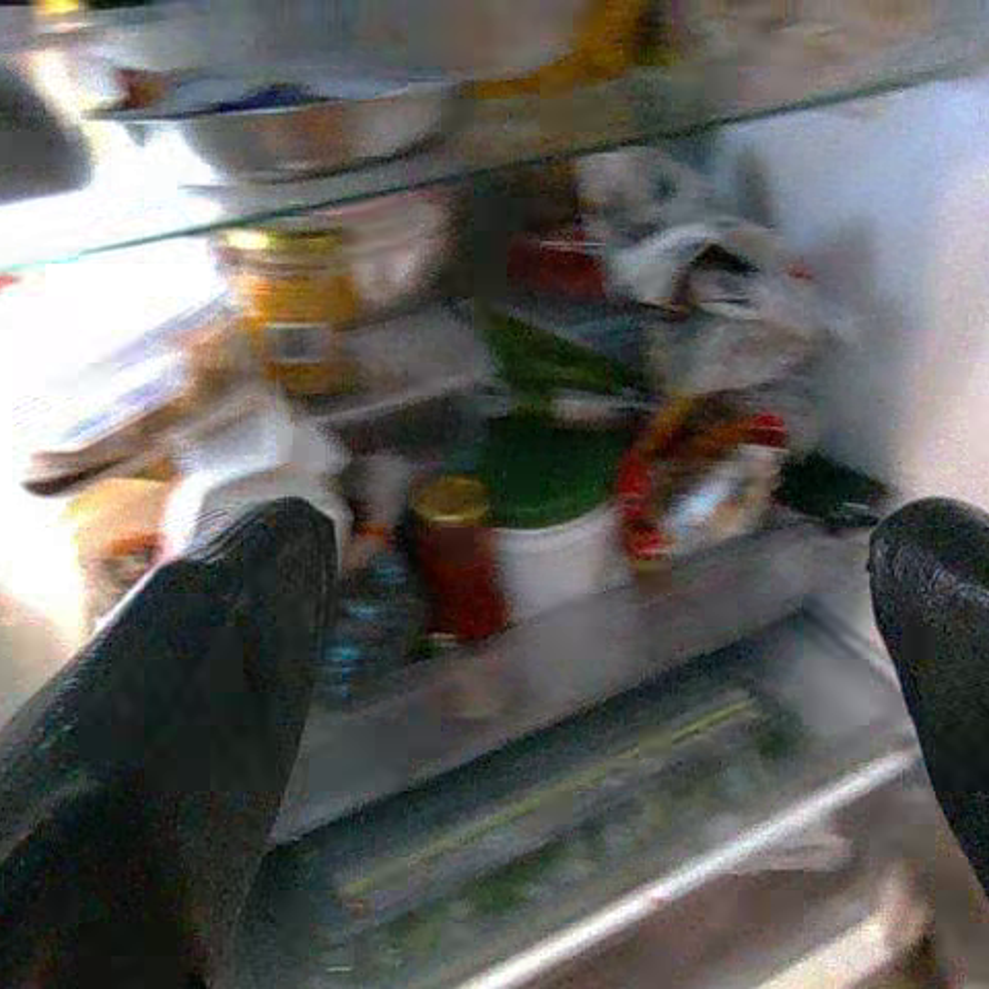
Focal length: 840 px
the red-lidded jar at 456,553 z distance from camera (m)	0.455
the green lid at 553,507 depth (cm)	47.5
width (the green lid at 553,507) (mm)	81
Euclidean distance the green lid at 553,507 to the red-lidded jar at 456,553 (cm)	6.2
